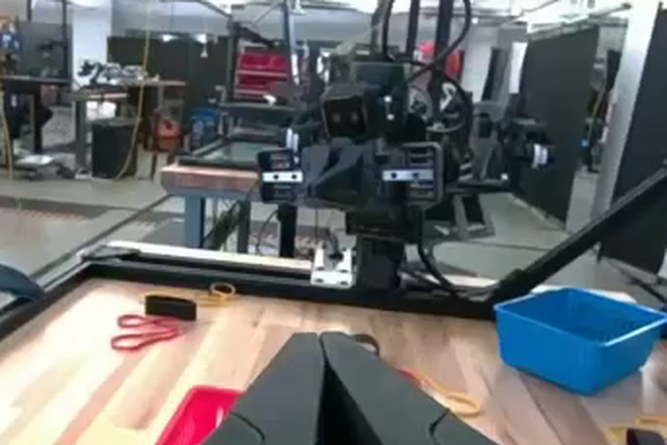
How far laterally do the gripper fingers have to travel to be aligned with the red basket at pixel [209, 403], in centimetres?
left: 4.9 cm
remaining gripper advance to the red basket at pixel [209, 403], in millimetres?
257 mm
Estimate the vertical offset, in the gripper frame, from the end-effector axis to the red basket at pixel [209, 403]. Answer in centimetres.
down: 17.6 cm
